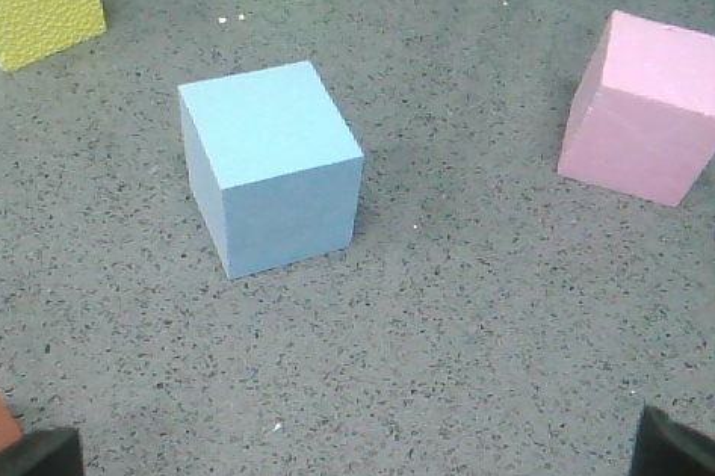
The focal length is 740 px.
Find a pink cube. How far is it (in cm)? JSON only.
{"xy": [652, 108], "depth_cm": 33.7}
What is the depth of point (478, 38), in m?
0.442
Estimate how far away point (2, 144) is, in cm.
36.1
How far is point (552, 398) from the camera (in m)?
0.312
